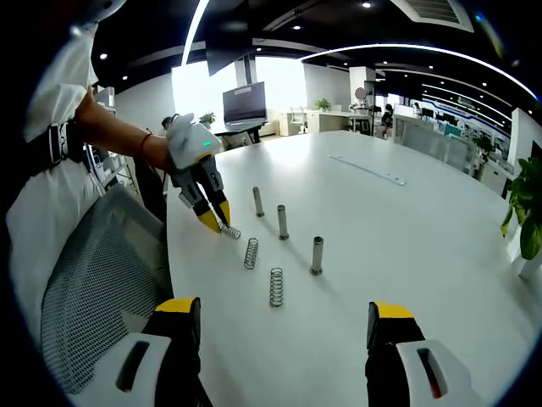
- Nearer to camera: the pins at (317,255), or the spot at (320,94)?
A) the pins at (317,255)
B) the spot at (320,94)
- A)
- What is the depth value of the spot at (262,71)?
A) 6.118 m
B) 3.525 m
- B)
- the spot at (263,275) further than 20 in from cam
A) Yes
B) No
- B)
